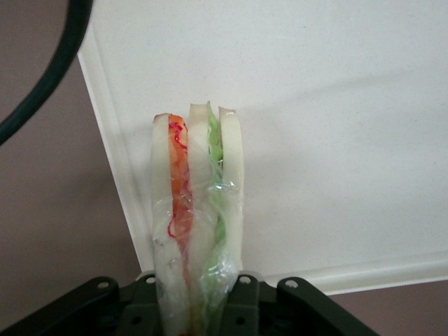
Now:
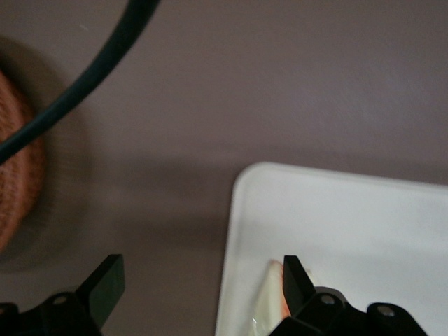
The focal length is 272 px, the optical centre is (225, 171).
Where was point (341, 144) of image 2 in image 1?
out of view
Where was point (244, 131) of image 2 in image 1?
out of view
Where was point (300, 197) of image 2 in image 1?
[172, 15]
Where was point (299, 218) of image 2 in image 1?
[183, 47]
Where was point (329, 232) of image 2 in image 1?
[230, 53]
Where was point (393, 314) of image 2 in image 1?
on the gripper
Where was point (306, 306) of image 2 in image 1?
on the gripper
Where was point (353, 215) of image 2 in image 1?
[253, 13]
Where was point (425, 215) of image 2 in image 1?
out of view
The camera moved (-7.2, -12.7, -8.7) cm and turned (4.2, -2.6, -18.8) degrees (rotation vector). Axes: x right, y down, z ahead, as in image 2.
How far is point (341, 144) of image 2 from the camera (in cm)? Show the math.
In image 1: out of view, so can't triangulate
Depth ≈ 27.1 cm
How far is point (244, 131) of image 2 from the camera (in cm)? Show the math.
In image 1: out of view, so can't triangulate
Depth ≈ 28.4 cm
